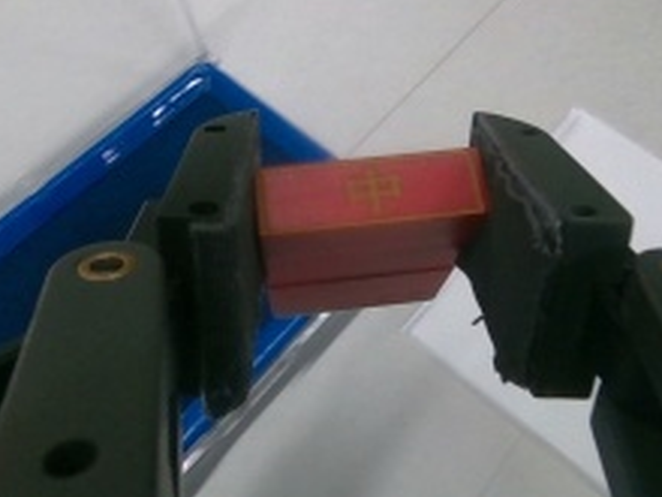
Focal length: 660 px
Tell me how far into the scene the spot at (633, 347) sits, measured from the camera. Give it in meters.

About 0.077 meters.

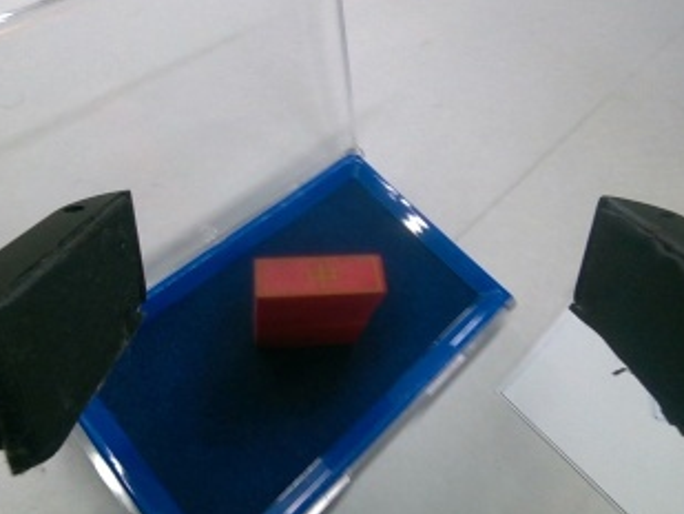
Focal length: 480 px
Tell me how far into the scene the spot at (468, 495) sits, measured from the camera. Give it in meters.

About 0.155 meters.

